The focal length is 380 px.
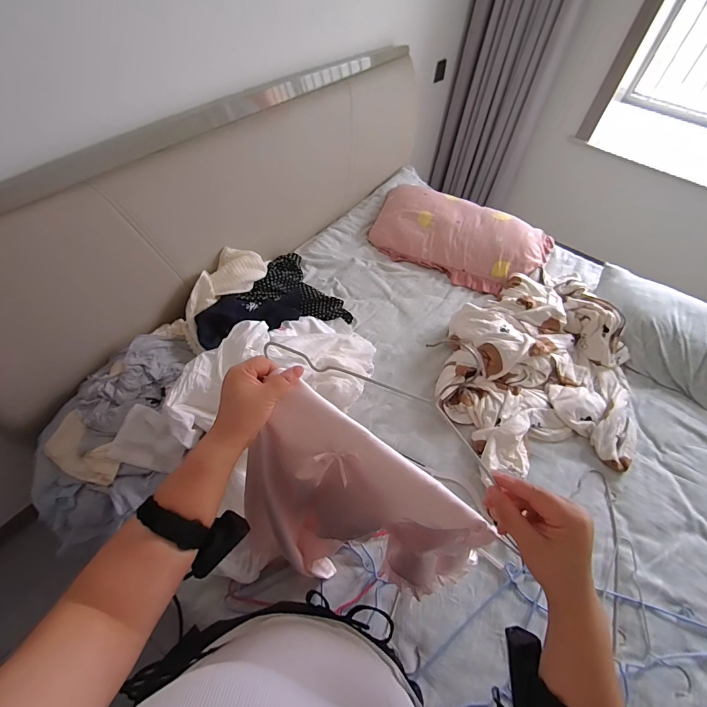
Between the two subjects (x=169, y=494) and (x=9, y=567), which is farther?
(x=9, y=567)

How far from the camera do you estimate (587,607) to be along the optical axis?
335mm

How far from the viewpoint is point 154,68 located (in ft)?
3.664

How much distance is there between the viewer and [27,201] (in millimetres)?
839

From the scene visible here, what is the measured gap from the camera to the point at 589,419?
43.21 inches

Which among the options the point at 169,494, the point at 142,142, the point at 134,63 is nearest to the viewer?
the point at 169,494

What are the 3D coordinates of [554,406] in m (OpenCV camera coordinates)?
(0.586, 0.156, 1.106)

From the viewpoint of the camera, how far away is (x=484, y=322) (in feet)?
3.837

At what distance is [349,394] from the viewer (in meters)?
1.057

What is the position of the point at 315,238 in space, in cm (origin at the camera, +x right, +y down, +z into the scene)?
(-15.1, -45.7, 151.5)

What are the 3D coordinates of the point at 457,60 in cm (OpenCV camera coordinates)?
(56.7, -160.2, 207.4)

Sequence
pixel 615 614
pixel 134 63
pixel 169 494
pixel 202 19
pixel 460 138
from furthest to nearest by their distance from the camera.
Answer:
pixel 460 138 > pixel 202 19 > pixel 134 63 > pixel 615 614 > pixel 169 494

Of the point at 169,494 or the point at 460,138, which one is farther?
the point at 460,138

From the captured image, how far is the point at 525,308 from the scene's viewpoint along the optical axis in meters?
1.252

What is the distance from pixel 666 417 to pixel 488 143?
5.971 feet

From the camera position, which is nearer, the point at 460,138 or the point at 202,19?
the point at 202,19

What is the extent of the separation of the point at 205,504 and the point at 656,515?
3.711ft

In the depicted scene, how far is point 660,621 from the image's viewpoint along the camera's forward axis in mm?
839

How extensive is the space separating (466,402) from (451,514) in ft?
2.234

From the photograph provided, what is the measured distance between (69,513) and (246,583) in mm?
452

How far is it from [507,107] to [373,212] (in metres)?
1.158

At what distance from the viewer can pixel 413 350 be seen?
4.044ft

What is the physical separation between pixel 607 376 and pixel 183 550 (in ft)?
4.272
